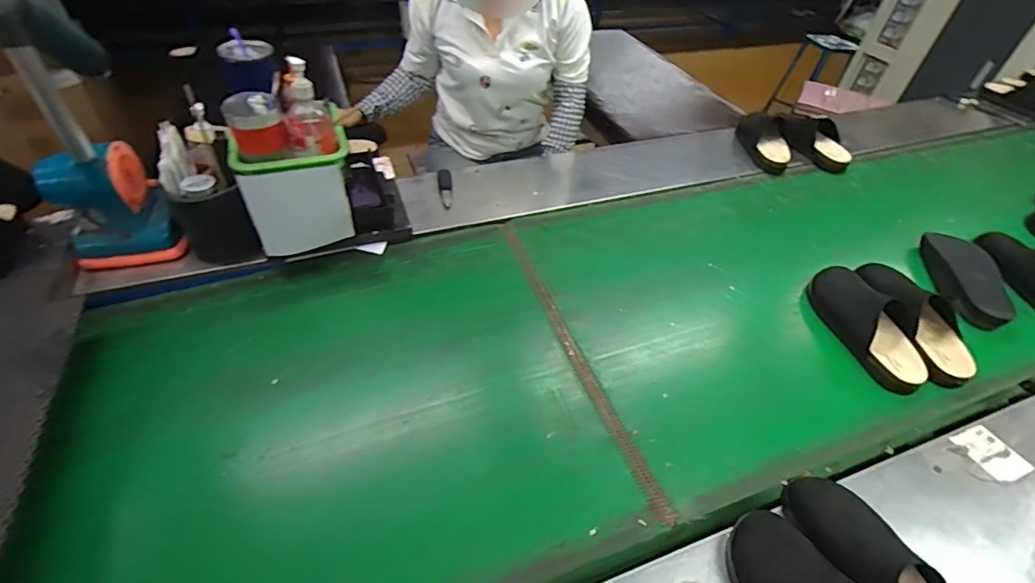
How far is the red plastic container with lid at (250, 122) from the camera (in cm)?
86.4
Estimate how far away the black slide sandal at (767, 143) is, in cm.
146.5
